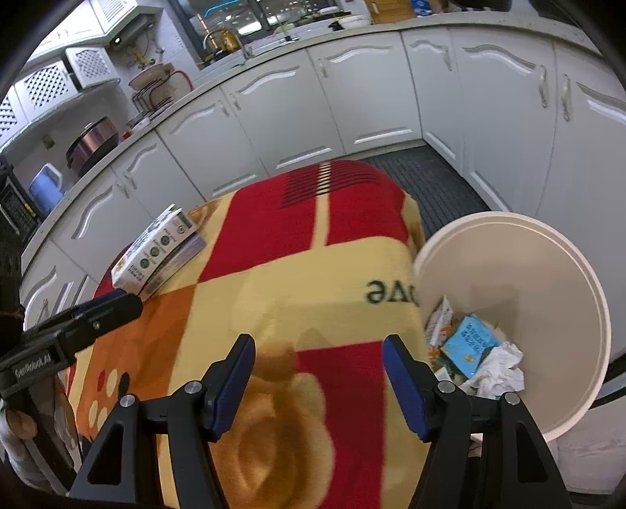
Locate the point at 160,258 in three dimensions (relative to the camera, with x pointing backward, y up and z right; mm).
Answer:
(-225, 22, -170)

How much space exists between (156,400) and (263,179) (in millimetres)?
1395

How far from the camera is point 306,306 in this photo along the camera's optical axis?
165 mm

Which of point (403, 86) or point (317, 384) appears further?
point (403, 86)

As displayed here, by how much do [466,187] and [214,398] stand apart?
1.097 m

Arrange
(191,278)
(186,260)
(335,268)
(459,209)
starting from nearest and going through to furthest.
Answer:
(335,268) < (191,278) < (186,260) < (459,209)

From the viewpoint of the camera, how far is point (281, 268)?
0.192 meters

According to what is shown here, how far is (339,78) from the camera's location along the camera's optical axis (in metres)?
0.838

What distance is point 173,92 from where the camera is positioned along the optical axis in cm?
110.0

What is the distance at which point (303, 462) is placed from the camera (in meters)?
0.106

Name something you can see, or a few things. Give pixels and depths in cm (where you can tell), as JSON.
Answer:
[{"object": "white round bin", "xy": [548, 242]}, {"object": "cloth", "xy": [297, 250], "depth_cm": 19.8}, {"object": "blue packet", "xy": [469, 344], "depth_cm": 31.9}]

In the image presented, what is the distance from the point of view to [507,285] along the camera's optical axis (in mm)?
285

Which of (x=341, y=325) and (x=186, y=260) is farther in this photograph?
(x=186, y=260)

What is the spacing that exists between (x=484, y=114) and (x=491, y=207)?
1.095ft

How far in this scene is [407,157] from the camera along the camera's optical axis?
109.3 centimetres

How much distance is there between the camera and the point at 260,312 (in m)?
0.175

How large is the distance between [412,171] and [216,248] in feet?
3.522

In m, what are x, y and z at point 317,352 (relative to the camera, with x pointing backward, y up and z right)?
(-0.144, -0.046, 0.002)
